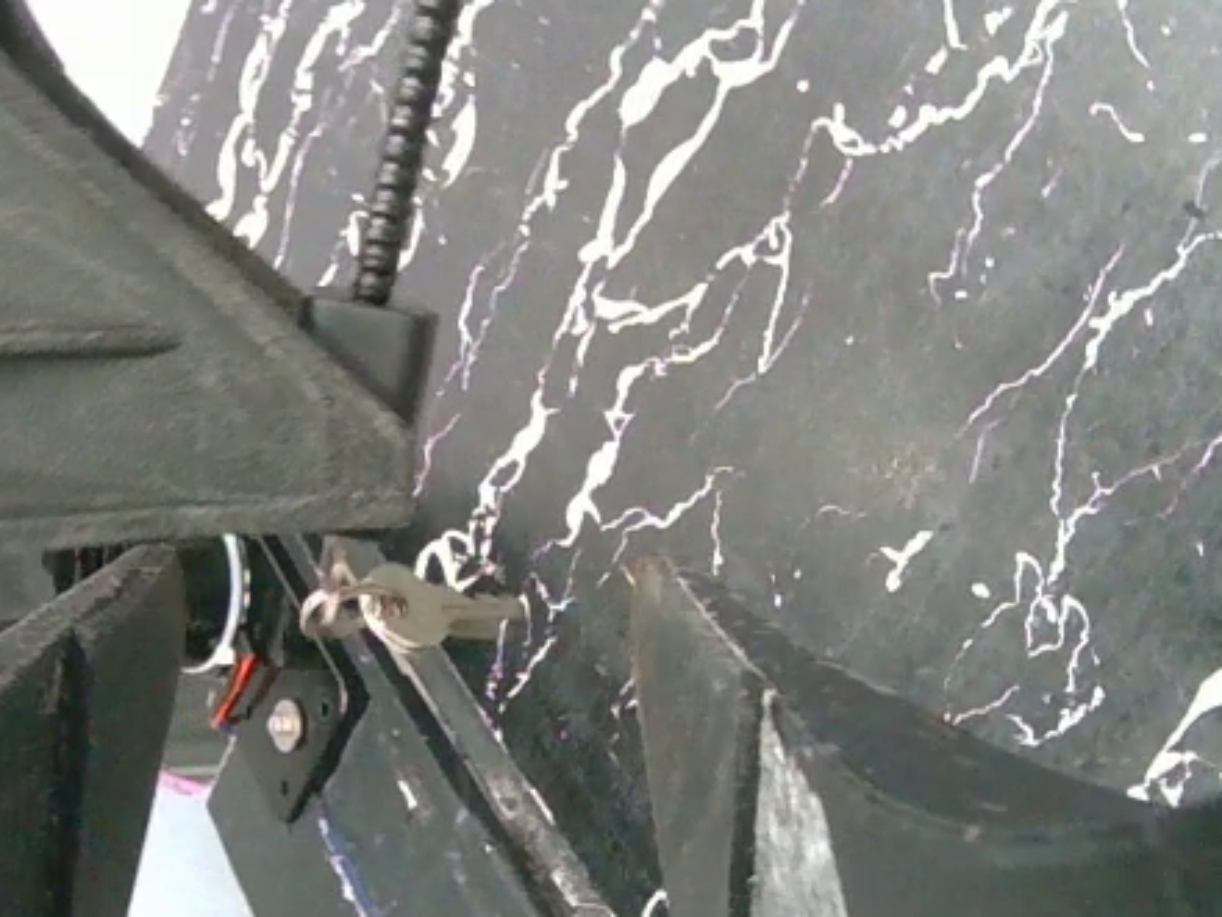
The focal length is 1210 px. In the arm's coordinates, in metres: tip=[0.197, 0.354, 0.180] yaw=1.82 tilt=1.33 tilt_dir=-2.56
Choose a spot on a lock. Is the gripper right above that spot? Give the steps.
Lock: pixel (376, 354)
Going straight down, the gripper lands at: (1047, 652)
Gap right in the picture ≈ 0.001 m
Gap up in the picture ≈ 0.028 m
Picture right, in the arm's axes = (cos(yaw), sin(yaw)) = (cos(1.82), sin(1.82)) = (-0.247, 0.969)
Picture up, in the arm's axes = (-sin(yaw), cos(yaw)) = (-0.969, -0.247)
Move = gap right × picture right + gap up × picture up = 0.001 × (-0.247, 0.969) + 0.028 × (-0.969, -0.247) = (-0.027, -0.006) m
Target = tip + move = (0.197, 0.354) + (-0.027, -0.006) = (0.170, 0.348) m
Distance to move = √((-0.027)² + (-0.006)²) = 0.028 m
Lined up (within 0.02 m)? 0.028 ≥ 0.02, so no
